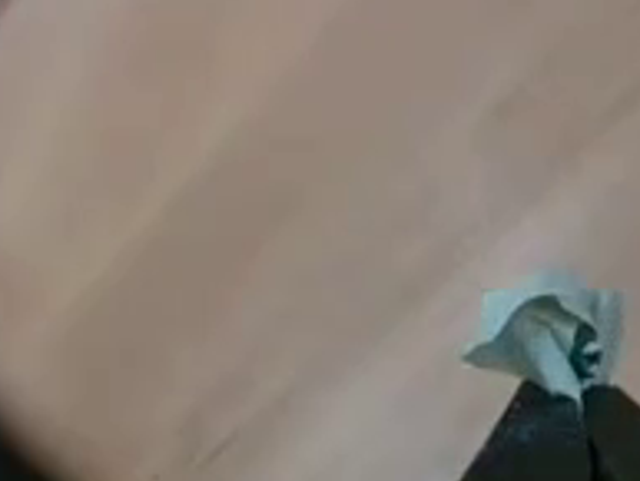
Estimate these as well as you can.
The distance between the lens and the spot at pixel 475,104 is 26.1 centimetres.
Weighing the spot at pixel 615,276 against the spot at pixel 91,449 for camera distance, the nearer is the spot at pixel 615,276.
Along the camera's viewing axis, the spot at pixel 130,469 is 34.8 centimetres out.
